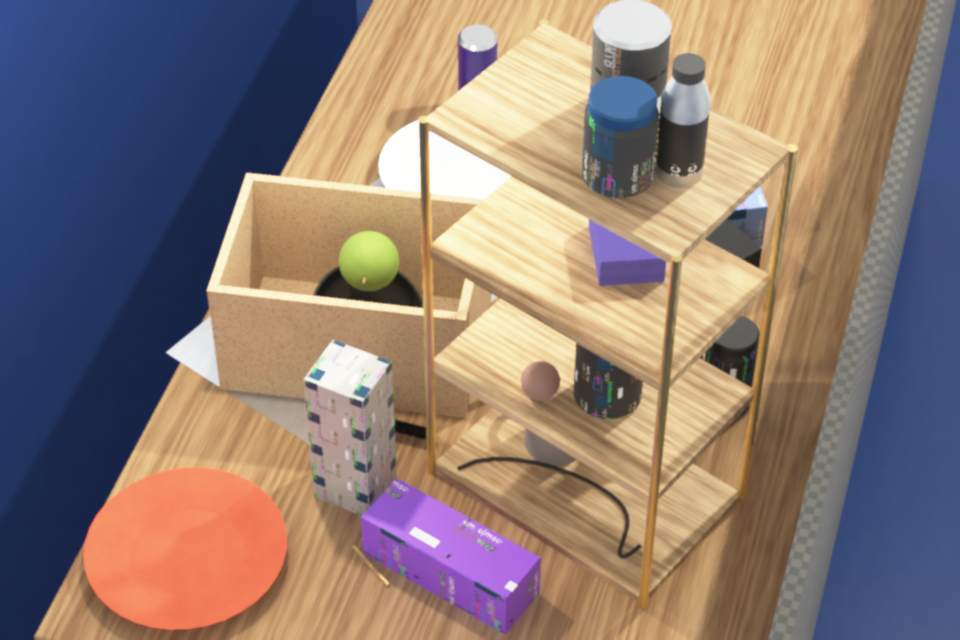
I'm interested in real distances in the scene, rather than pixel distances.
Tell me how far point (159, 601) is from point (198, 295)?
127.8cm

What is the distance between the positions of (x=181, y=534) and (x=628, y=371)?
603 millimetres

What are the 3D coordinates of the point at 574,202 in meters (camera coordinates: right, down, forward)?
(0.089, -0.110, 2.004)

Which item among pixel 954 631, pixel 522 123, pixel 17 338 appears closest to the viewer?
pixel 522 123

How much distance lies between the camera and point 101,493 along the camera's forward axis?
3.32 meters

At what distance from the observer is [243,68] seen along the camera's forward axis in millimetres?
3545

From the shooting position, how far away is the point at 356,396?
228.8 centimetres

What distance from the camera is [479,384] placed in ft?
7.61

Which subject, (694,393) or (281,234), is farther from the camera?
(281,234)

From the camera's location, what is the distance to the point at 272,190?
257.7 cm

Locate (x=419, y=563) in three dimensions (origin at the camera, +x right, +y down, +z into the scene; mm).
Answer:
(-66, 267, 2336)

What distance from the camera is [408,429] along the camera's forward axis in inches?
98.12

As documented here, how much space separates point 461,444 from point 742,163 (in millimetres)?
605

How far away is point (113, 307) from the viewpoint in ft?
10.51

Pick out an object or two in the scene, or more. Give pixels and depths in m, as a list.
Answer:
- box (350, 427): 2.325 m

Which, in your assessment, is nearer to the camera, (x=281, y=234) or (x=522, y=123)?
(x=522, y=123)

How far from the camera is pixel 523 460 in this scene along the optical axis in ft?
8.11

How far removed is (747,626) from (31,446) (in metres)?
1.16
